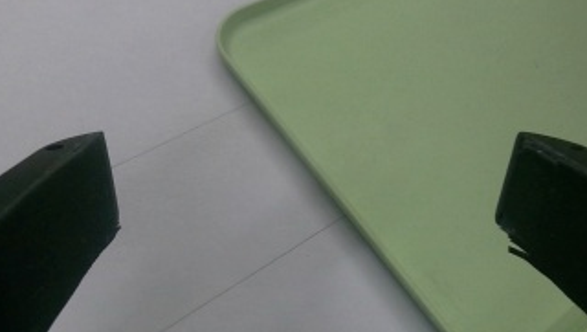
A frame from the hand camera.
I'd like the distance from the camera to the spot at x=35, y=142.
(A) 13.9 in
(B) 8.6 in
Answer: B
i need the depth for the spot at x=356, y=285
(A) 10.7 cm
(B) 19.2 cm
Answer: B
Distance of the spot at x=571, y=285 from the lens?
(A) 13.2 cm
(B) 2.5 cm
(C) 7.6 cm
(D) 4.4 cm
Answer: C
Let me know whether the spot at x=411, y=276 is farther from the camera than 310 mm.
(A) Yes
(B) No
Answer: B
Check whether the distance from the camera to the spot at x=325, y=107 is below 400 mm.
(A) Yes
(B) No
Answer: A
